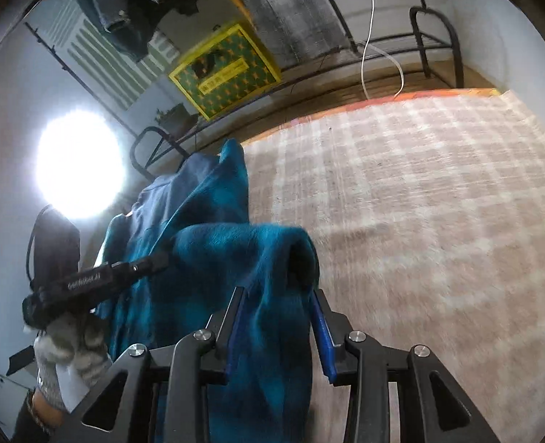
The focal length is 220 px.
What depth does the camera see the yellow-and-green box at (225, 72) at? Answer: Around 64.2 cm.
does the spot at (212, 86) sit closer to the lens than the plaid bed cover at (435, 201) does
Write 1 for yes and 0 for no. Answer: 0
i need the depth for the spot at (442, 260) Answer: 11.8 cm, roughly.
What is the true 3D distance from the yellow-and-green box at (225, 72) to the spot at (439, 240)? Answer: roughly 79.2 cm
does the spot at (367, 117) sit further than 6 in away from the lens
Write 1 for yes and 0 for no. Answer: 1
